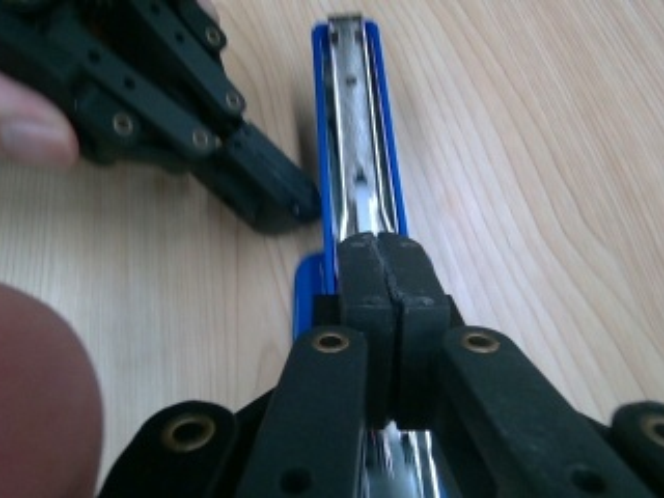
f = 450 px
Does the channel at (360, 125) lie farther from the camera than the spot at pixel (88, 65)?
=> Yes
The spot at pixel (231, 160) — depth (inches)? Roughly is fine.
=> Approximately 5 inches
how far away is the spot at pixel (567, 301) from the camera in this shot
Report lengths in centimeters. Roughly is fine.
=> Approximately 16 centimeters
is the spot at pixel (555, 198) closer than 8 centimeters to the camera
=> No
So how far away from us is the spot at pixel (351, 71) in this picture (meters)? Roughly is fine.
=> Approximately 0.16 meters
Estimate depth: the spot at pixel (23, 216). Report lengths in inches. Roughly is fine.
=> Approximately 7 inches
